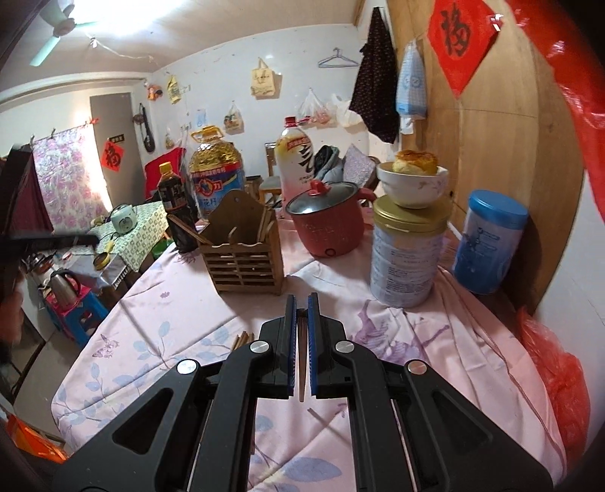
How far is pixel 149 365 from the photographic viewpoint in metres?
0.301

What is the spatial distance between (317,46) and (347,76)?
0.482m

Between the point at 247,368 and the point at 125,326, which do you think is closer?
the point at 247,368

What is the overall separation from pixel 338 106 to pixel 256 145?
40.22 inches

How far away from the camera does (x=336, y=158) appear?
125.0cm

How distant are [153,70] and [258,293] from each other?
332.1cm

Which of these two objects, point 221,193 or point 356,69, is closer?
point 221,193

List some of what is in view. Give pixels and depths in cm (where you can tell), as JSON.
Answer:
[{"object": "chopstick", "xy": [301, 371]}, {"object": "blue canister", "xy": [488, 241], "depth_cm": 31.1}, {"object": "dark sauce bottle", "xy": [175, 211]}, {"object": "red pot", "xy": [328, 223], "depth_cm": 47.2}, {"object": "oil jug", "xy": [216, 177], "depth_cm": 60.1}]

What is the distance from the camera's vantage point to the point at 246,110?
2276mm

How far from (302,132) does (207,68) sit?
8.311 feet

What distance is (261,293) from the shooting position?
45.8cm

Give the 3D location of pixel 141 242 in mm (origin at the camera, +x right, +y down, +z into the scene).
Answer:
(-1270, -1, 1513)

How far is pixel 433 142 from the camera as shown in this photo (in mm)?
717

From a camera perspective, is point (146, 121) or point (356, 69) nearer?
point (356, 69)

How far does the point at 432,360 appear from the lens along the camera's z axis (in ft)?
0.890

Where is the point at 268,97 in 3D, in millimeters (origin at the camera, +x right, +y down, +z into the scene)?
(-380, -1587, 2170)

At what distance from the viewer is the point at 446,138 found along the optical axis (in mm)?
607

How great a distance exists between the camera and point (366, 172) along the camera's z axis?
100.7cm
